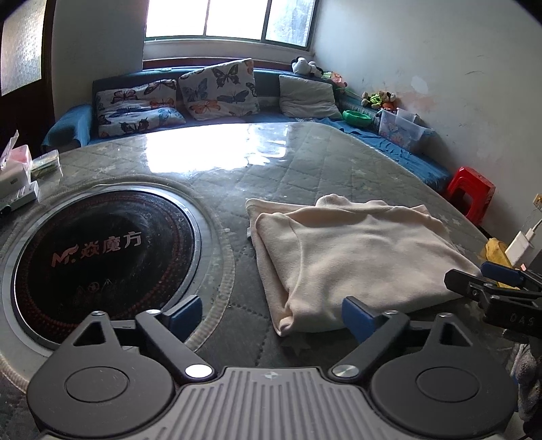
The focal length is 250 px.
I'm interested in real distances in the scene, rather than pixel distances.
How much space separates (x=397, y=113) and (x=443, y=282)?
6.758 feet

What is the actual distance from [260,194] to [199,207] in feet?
0.280

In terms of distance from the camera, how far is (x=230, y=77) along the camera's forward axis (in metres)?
1.648

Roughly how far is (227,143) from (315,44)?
3139mm

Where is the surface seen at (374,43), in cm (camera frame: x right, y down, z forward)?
(104.3, -197.9, 183.5)

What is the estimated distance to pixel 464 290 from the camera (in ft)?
0.536

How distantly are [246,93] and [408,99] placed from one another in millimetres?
1462

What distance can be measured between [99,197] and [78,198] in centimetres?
3.9

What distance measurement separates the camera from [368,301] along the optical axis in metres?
0.190

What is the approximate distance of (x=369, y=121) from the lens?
195.1 cm

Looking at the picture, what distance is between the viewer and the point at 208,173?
0.364m

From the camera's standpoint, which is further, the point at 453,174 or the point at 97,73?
the point at 453,174

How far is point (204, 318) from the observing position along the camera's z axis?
0.186m

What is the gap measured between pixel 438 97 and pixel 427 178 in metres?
0.900

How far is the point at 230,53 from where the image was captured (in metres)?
2.135

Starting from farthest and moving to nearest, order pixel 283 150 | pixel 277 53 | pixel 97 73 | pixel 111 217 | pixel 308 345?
1. pixel 277 53
2. pixel 97 73
3. pixel 283 150
4. pixel 111 217
5. pixel 308 345

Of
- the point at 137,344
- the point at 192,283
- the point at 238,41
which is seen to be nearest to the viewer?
the point at 137,344

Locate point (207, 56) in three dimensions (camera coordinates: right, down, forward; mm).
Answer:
(-663, -1862, 2031)

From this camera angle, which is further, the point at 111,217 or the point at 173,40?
the point at 173,40

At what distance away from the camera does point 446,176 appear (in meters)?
1.519

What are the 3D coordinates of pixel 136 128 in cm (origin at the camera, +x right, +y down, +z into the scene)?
(-84.5, -68.4, 129.6)

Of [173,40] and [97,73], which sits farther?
[173,40]

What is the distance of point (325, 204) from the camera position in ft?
1.013
